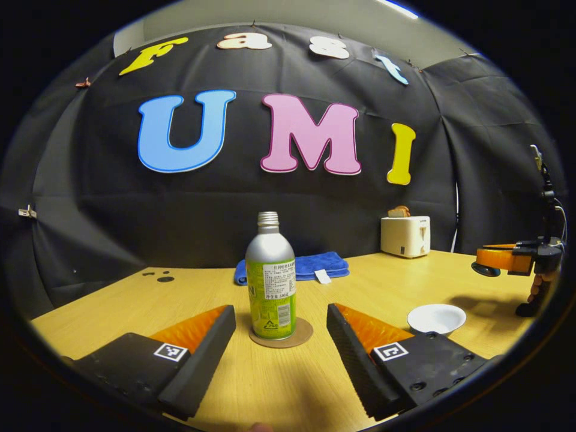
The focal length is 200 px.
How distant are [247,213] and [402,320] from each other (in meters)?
0.523

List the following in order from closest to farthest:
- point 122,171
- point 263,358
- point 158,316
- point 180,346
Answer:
point 180,346, point 263,358, point 158,316, point 122,171

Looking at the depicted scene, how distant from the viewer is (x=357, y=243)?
724 mm

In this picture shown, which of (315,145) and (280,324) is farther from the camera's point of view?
(315,145)

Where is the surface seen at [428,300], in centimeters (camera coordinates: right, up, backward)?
(29.0, -19.3, -27.6)

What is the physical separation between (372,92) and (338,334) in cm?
90.9

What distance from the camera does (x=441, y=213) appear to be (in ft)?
2.502

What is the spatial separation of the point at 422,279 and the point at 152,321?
63.0 cm

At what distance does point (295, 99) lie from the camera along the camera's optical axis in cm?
54.8

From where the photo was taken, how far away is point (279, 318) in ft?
0.735

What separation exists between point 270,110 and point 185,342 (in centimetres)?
66.6

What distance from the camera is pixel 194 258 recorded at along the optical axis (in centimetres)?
58.1

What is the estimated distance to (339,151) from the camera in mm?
618

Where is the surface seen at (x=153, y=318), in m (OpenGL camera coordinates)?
(-0.252, -0.220, -0.244)

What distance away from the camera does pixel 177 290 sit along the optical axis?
0.409 metres

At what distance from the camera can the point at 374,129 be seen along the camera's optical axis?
0.638 metres

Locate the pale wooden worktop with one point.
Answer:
(437, 288)
